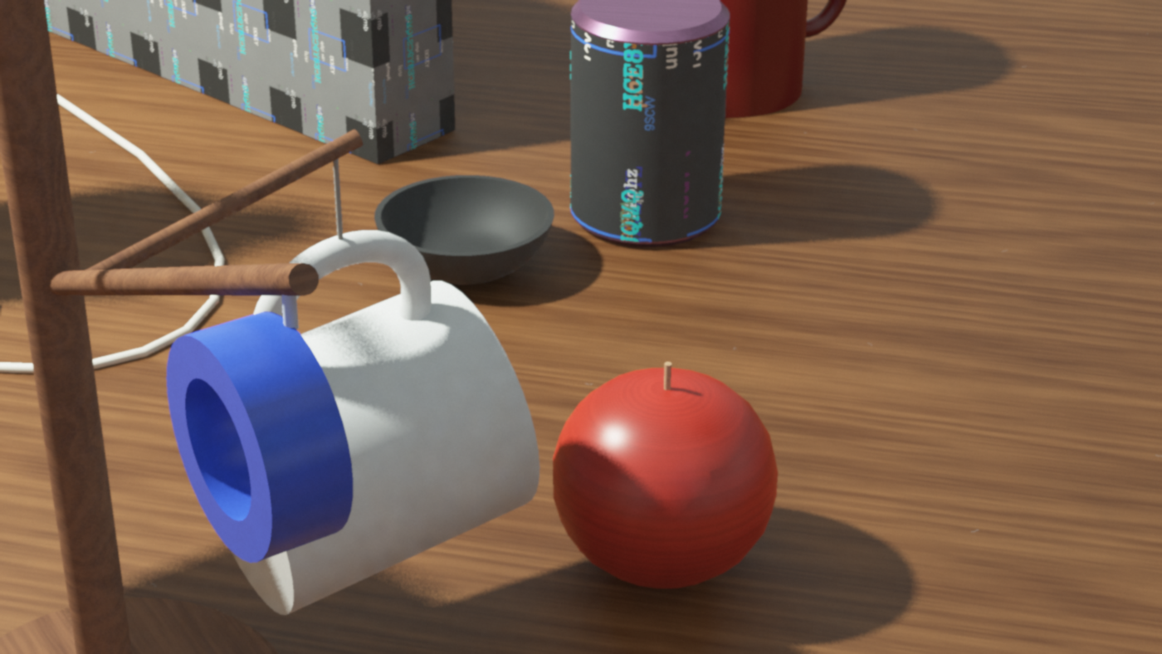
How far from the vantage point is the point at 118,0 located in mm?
1141

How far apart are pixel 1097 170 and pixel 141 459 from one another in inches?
20.48

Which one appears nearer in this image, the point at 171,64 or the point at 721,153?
the point at 721,153

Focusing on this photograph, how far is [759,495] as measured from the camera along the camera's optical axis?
2.309 ft

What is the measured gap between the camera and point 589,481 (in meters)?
0.698

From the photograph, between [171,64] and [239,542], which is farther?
[171,64]

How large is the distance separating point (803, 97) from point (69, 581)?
0.609m

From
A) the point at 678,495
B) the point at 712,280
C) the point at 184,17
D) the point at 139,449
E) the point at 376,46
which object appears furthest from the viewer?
the point at 184,17

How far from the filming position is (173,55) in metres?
1.125

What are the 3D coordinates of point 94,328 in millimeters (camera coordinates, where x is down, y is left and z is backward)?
(1, 216, -894)

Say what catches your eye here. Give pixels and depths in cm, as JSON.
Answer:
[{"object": "can", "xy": [647, 119], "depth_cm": 92.7}]

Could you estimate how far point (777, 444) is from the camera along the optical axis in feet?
2.677

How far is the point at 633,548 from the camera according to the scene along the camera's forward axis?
0.697 meters

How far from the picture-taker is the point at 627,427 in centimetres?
69.7

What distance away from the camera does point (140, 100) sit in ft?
3.651

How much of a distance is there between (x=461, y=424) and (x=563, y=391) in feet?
0.698

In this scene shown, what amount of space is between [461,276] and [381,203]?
62 mm

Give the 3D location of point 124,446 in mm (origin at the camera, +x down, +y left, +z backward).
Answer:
(48, 184, -812)
